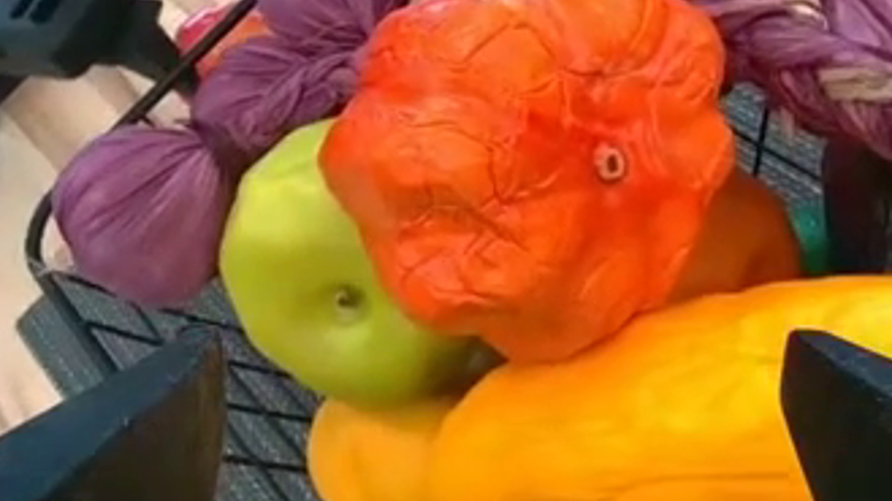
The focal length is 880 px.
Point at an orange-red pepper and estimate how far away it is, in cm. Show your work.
Pixel: (521, 163)
Edge pixels: (370, 249), (721, 49)
Size in the image = √((721 − 370)² + (249 − 49)²) = 404 px
Actual size ≈ 7.4 cm
Depth = focal length × actual size ÷ size in the image = 880 × 7.4 ÷ 404 = 16.1 cm
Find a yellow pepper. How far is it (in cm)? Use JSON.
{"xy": [687, 426], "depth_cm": 16.1}
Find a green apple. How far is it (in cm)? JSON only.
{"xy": [307, 272], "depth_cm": 20.2}
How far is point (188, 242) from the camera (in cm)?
22.0
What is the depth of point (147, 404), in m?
0.082
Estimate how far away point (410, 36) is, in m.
0.155
